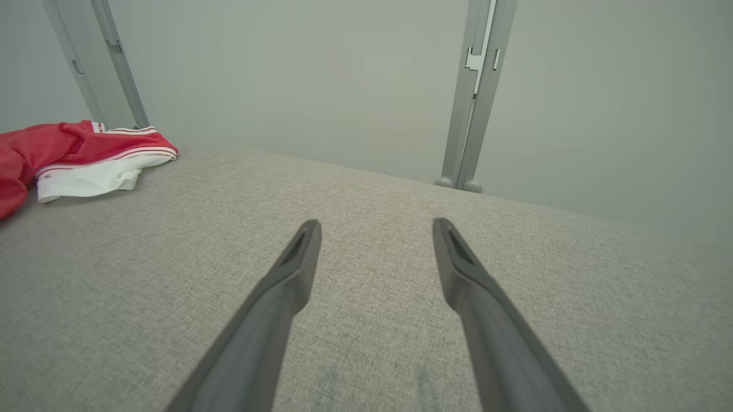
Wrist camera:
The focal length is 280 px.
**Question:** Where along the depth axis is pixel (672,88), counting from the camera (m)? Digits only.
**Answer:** 0.375

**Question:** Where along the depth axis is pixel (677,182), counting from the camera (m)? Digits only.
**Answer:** 0.439

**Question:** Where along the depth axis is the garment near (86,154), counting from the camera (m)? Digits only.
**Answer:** 0.295

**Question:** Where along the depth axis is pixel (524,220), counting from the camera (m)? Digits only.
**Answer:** 0.258

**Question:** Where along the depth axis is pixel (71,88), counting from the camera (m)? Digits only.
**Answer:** 0.627

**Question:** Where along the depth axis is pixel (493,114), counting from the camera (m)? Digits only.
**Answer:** 0.497

